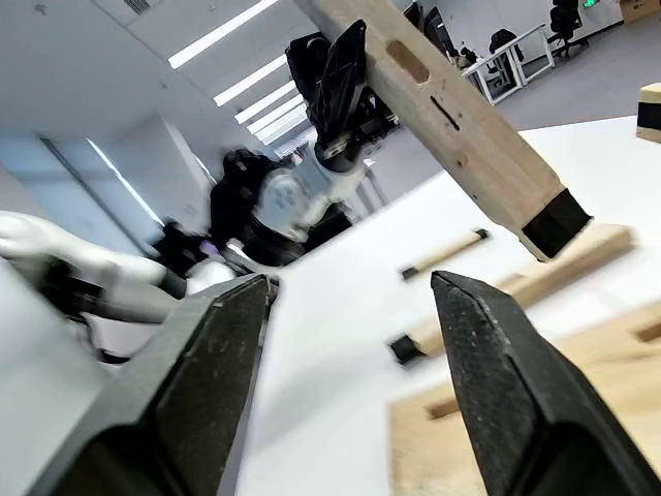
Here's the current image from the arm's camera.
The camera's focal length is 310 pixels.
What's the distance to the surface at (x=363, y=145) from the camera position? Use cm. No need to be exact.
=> 25 cm
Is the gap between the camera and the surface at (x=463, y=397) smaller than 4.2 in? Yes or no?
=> Yes
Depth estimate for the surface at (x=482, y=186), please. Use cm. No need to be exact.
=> 18 cm
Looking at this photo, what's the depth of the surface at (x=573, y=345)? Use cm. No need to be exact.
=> 22 cm
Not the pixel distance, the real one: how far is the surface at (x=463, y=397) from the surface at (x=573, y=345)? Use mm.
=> 190 mm
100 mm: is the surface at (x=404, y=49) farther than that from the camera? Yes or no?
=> Yes
